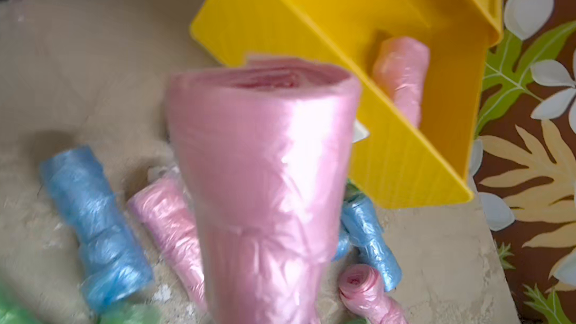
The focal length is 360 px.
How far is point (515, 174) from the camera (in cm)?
65.8
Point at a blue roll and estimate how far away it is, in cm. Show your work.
Position in the image: (118, 271)
Edges: (56, 156), (125, 297)
Size in pixels = √((125 - 56)² + (297 - 156)²) = 157 px
Real size ≈ 10.5 cm
Depth = focal length × real size / size in pixels = 360 × 10.5 / 157 = 24.1 cm
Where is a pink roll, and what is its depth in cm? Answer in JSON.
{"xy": [361, 284], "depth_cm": 37.6}
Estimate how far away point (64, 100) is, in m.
0.296
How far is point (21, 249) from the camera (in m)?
0.251
